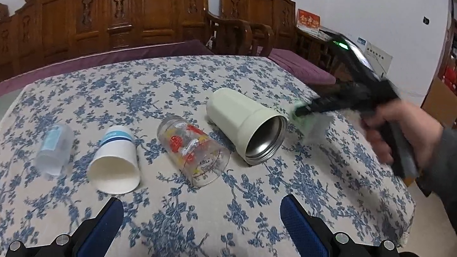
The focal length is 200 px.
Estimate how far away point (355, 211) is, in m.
0.247
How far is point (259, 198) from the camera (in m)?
0.266
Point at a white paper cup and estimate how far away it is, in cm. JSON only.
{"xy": [117, 159], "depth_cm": 21.9}
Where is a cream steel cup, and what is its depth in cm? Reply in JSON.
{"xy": [244, 124], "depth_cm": 27.3}
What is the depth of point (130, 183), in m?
0.247
